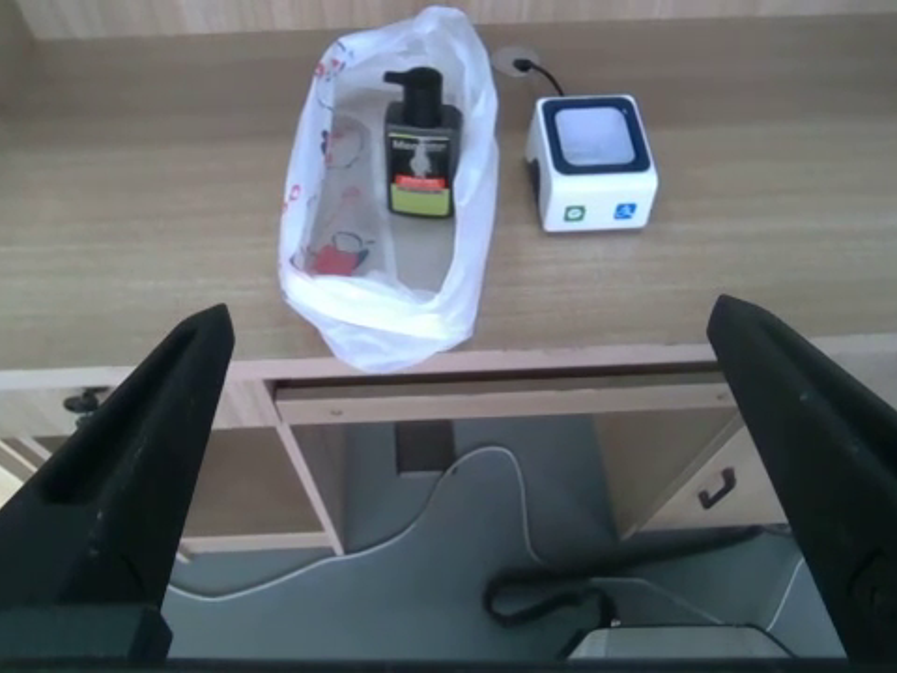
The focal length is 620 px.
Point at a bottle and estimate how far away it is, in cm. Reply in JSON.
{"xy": [421, 120], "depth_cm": 48.9}
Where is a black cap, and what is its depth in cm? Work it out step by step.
Location: (421, 83)
Edges: (412, 70), (412, 124)
Span in pixels = 124 - 70 = 54 px
Actual span ≈ 4.0 cm
Depth = focal length * actual span / span in pixels = 620 * 4.0 / 54 = 45.9 cm
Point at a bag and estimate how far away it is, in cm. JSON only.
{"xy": [384, 315], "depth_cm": 42.7}
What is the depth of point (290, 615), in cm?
105.2
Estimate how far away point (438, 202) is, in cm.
55.4
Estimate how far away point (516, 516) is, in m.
1.142
